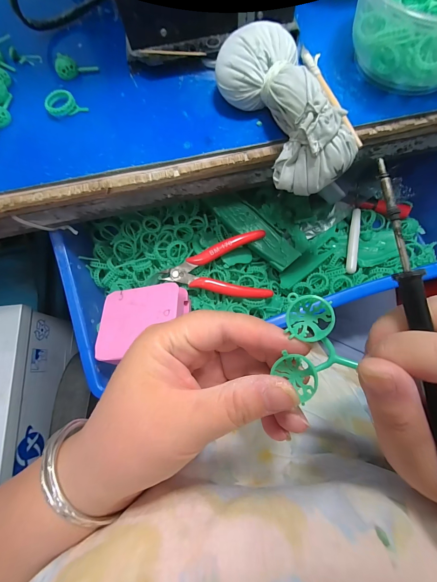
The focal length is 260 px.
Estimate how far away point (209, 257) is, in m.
0.286
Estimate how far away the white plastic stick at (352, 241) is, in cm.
31.1
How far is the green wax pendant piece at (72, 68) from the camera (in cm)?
25.1
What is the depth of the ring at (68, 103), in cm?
23.7
